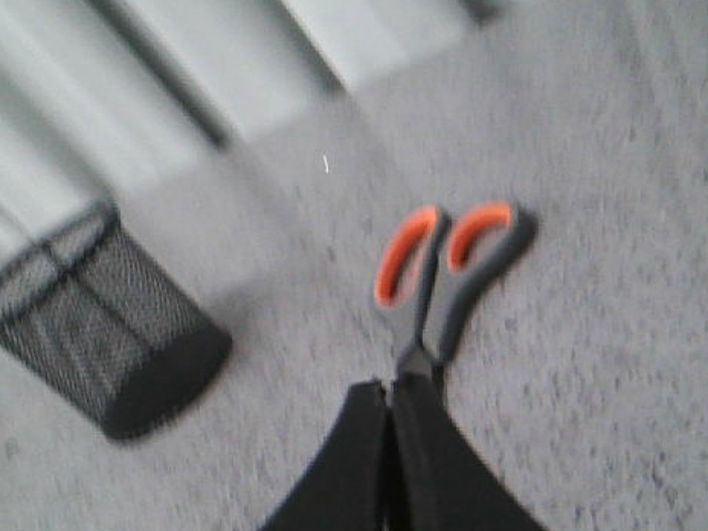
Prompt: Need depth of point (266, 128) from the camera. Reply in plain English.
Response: The estimated depth of point (266, 128) from the camera is 682 millimetres.

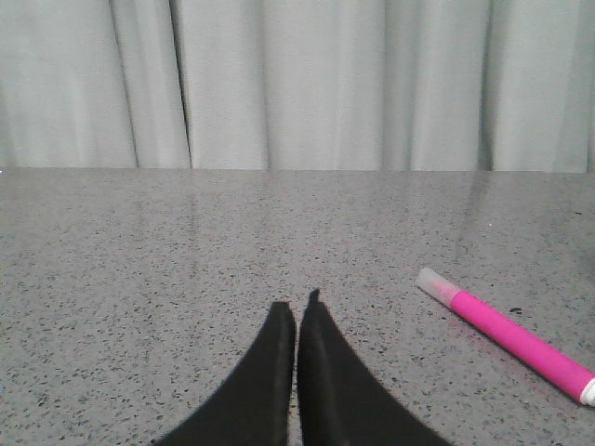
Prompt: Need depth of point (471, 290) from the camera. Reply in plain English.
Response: The estimated depth of point (471, 290) from the camera is 337 millimetres.

